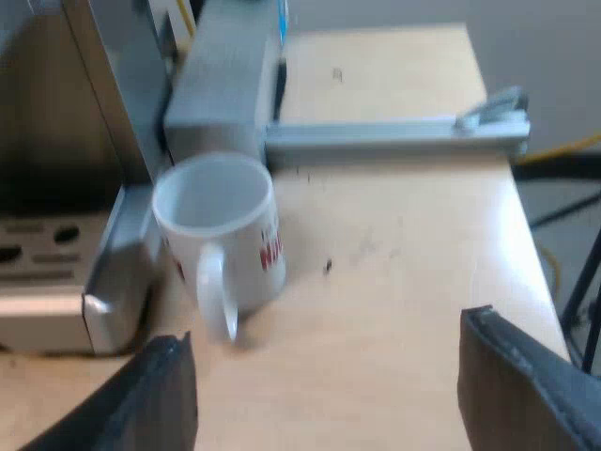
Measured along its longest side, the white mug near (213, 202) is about 11.7 centimetres.
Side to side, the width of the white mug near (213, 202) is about 7.5 centimetres.
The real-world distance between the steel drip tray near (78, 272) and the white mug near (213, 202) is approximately 10.7 centimetres.
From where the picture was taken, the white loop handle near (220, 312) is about 35.6 centimetres away.
